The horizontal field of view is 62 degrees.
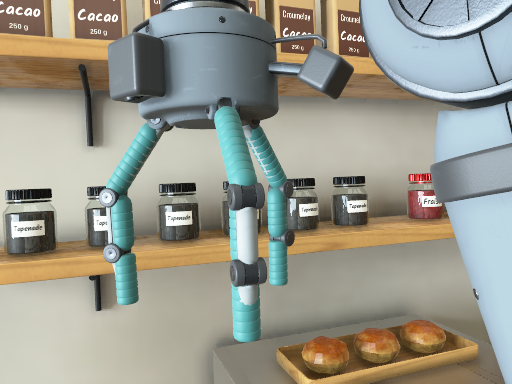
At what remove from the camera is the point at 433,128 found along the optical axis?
102.9 cm

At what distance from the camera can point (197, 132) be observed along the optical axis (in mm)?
838

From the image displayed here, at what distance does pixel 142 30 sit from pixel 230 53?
0.205 feet

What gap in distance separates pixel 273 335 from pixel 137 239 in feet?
1.191

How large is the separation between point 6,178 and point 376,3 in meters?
0.743

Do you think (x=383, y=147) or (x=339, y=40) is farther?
(x=383, y=147)

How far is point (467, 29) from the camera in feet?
0.439

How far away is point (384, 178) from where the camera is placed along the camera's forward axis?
0.984m

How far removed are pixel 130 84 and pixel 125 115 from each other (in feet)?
1.893

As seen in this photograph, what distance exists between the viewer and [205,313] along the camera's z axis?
84.8 cm

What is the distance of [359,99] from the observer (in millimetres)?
959

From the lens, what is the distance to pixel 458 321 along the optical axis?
106.2 cm

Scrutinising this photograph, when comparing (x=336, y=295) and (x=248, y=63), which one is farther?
(x=336, y=295)

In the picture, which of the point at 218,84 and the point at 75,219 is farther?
the point at 75,219

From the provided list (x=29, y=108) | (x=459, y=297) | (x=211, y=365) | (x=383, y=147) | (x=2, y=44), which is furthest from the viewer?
(x=459, y=297)

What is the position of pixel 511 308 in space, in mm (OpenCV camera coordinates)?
(86, 39, 142)

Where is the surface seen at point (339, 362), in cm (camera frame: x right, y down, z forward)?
(13.4, 27.3, 67.7)

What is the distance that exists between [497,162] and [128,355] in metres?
0.800

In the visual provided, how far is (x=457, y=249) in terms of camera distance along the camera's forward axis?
1058mm

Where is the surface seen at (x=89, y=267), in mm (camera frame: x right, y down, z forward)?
(-232, 105, 589)

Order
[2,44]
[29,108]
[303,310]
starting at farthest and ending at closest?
1. [303,310]
2. [29,108]
3. [2,44]

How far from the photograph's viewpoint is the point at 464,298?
106.7cm

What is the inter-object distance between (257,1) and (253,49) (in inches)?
20.46
